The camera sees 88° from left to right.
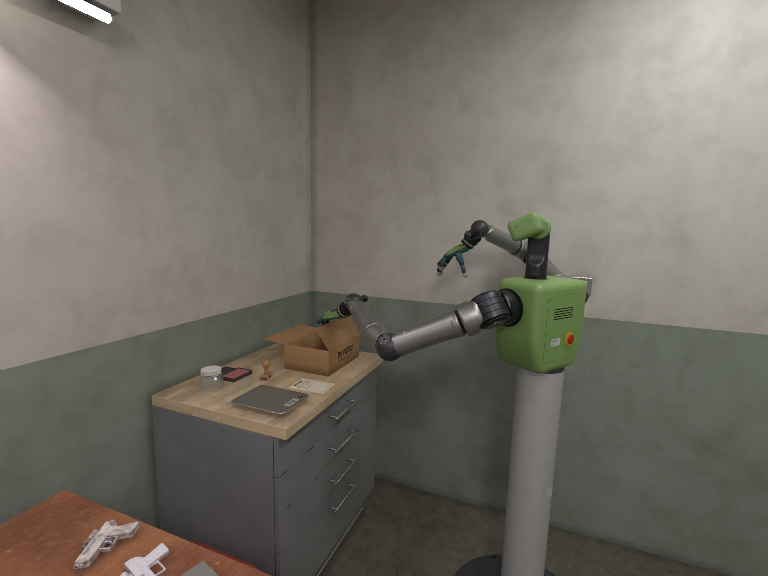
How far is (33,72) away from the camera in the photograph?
104.8cm

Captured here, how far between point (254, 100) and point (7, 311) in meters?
1.265

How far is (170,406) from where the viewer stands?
4.635 feet

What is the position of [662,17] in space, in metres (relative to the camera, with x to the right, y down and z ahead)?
(1.122, -1.090, 1.611)

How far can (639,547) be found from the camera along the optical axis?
1.905 meters

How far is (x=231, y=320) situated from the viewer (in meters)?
1.795

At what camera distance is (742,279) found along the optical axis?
5.336 ft

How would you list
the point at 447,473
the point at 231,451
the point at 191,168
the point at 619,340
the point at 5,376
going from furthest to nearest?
the point at 447,473 > the point at 619,340 > the point at 191,168 > the point at 231,451 > the point at 5,376

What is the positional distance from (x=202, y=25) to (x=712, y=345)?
243.2 cm

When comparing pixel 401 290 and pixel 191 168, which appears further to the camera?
pixel 401 290

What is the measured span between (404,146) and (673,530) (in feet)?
7.322

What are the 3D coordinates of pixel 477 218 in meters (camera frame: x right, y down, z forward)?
(0.464, -0.345, 1.985)

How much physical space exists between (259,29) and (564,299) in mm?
1747

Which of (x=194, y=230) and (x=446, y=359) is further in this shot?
(x=446, y=359)

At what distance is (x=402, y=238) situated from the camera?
2.144 meters

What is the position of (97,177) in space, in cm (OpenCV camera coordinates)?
(-87.2, -33.6, 121.7)

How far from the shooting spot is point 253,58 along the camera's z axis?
1.793m

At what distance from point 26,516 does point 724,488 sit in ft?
8.313

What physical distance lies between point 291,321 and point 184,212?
2.920ft

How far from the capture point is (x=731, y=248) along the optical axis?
1.626 m

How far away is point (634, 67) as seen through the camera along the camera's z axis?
1667 mm

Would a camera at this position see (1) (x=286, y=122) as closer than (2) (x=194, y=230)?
No

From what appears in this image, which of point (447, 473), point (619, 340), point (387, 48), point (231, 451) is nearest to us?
point (231, 451)
